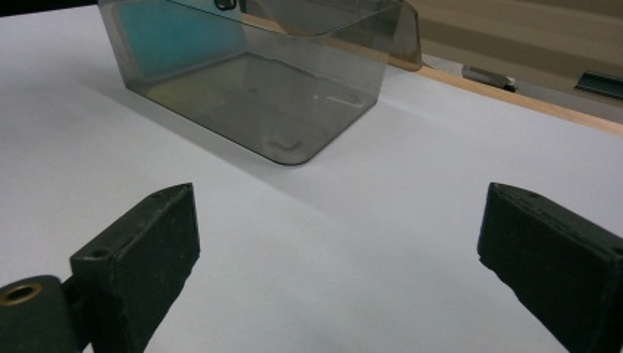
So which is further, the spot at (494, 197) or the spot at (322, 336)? the spot at (322, 336)
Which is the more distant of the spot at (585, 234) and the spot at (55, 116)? the spot at (55, 116)
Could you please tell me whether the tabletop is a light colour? Yes, the tabletop is a light, whitish colour.
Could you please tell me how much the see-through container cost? Sorry, the photo can't show that.
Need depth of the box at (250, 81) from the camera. approx. 21.7 cm
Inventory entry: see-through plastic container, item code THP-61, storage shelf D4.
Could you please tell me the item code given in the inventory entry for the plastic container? The item code given for the plastic container is THP-61.
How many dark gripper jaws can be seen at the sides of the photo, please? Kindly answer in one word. Two
